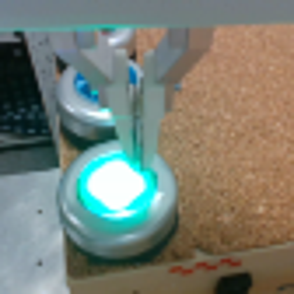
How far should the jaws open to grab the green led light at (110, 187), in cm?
3.9
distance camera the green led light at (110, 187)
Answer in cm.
19.6
